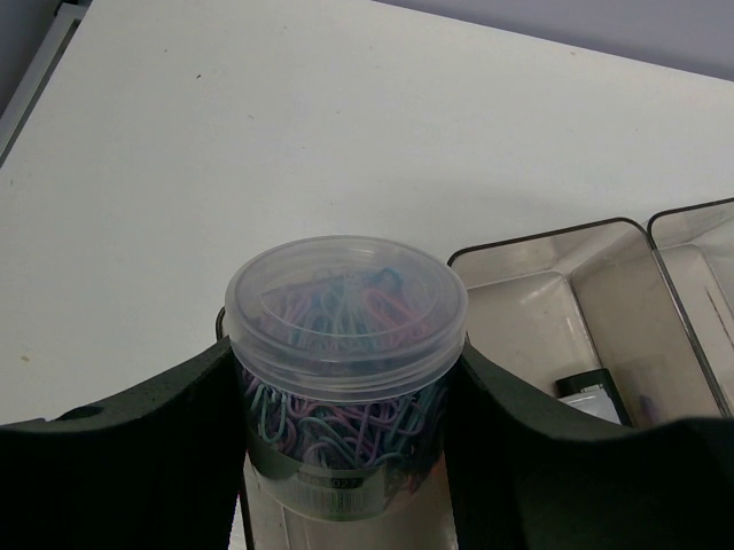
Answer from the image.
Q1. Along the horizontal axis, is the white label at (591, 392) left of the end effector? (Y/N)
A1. N

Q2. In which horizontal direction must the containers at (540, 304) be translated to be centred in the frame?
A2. Left

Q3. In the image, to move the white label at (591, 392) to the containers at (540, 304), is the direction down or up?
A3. Up

